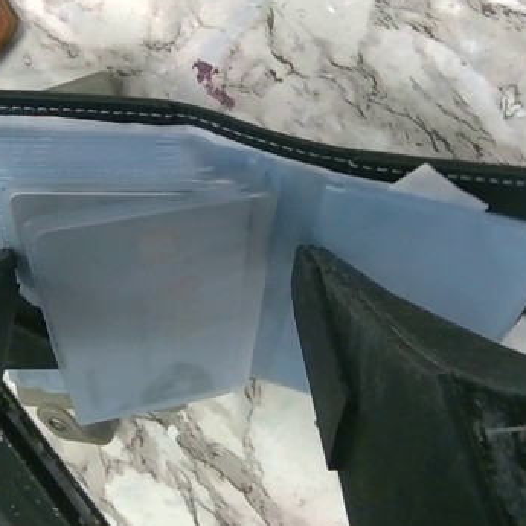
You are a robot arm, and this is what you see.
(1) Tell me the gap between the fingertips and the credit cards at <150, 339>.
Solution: About 2.7 centimeters from the credit cards at <150, 339>.
